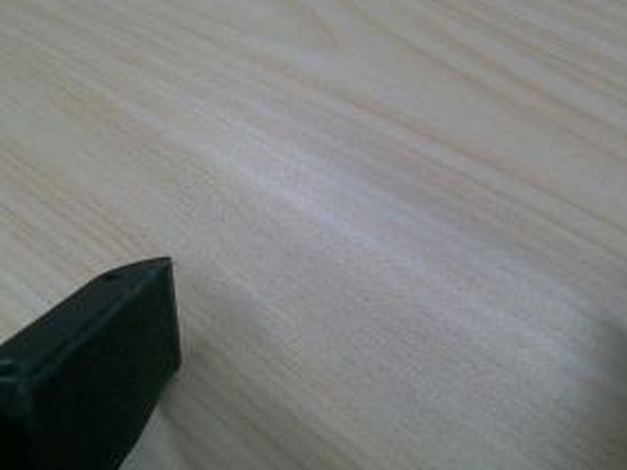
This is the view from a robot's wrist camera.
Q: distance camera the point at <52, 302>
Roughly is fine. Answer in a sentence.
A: In camera coordinates, the point at <52, 302> has a depth of 0.11 meters.
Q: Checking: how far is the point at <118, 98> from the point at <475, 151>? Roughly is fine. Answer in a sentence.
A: Taking depth into account, the point at <118, 98> and the point at <475, 151> are 0.10 meters apart.
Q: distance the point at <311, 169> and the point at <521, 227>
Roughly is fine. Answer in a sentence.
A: Going straight from the point at <311, 169> to the point at <521, 227> covers 0.05 meters.
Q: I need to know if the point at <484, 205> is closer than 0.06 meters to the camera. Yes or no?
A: no
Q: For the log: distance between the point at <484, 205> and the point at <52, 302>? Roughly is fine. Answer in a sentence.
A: The distance of the point at <484, 205> from the point at <52, 302> is about 0.10 meters.
